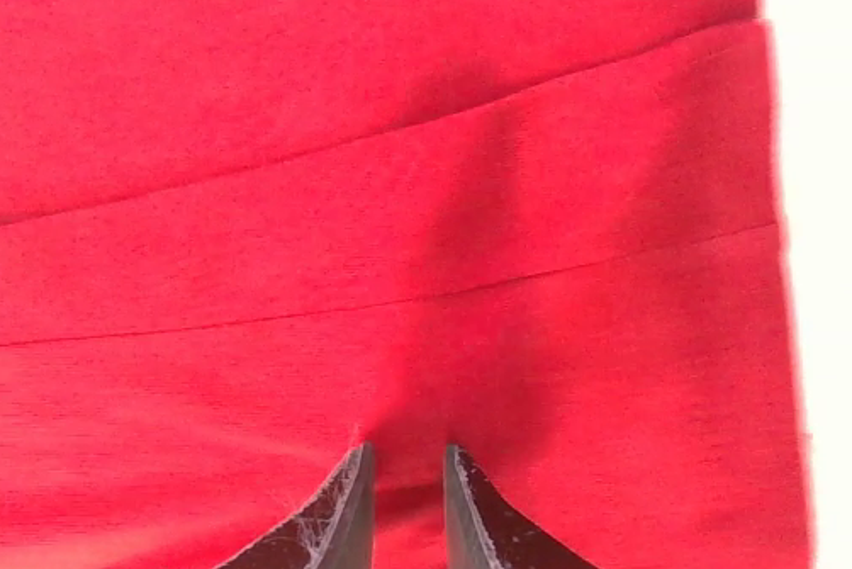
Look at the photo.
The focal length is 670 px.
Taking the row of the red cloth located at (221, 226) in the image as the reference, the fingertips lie below it.
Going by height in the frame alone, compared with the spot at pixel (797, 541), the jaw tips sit higher.
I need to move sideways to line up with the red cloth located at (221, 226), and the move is 0.039 metres to the left.
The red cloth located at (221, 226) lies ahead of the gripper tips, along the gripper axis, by 0.034 metres.
